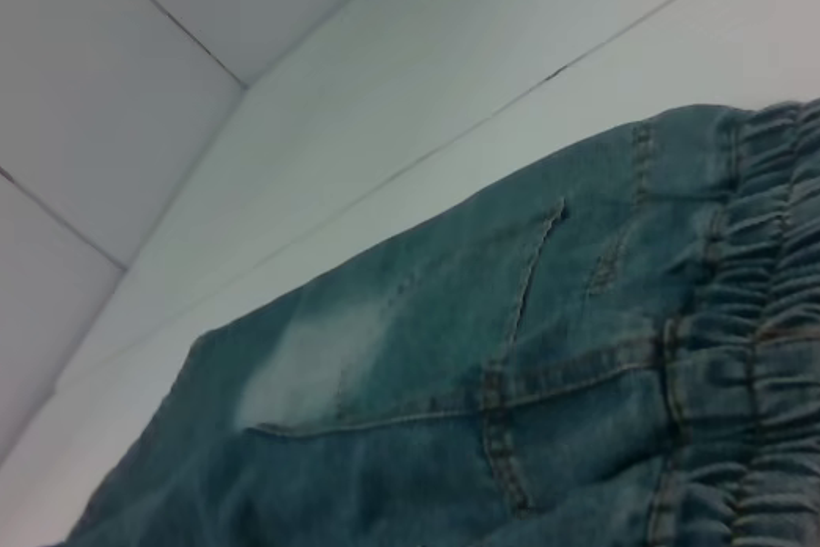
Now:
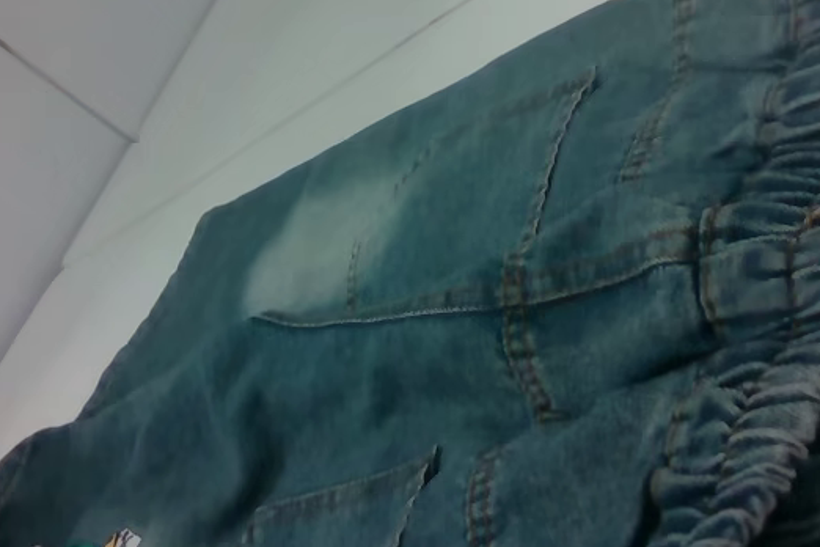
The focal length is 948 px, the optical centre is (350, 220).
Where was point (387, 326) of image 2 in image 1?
[375, 432]
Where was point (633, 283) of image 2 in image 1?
[604, 387]
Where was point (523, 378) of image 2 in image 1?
[502, 476]
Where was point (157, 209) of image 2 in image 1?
[151, 336]
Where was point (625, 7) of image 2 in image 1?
[591, 146]
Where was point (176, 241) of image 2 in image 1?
[169, 365]
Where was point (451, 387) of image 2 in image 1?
[435, 489]
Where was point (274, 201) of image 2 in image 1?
[267, 325]
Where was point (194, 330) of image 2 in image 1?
[185, 450]
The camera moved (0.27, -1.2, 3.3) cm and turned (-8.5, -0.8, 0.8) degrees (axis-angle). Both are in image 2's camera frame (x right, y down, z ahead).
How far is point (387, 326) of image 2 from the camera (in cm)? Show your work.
In image 1: (375, 432)
Lens distortion: small
With the camera's turn undone = (375, 432) rotated by (8.5, 0.8, -0.8) degrees = (390, 288)
Disparity in y = 288 - 326 = -38 px
Pixels from centre = 288 - 220 = 68 px
Depth = (focal length * move down - pixels from centre * move ahead) / disparity = (948 * (-1.2) - 68 * 3.3) / (-38) = (-1137.6 - 224.4) / (-38) = -1362 / (-38) = 35.8 cm
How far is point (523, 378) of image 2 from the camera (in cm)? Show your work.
In image 1: (502, 476)
Lens distortion: small
With the camera's turn undone = (502, 476) rotated by (8.5, 0.8, -0.8) degrees = (514, 328)
Disparity in y = 328 - 378 = -50 px
Pixels from centre = 328 - 220 = 108 px
Depth = (focal length * move down - pixels from centre * move ahead) / disparity = (948 * (-1.2) - 108 * 3.3) / (-50) = (-1137.6 - 356.4) / (-50) = -1494 / (-50) = 29.9 cm
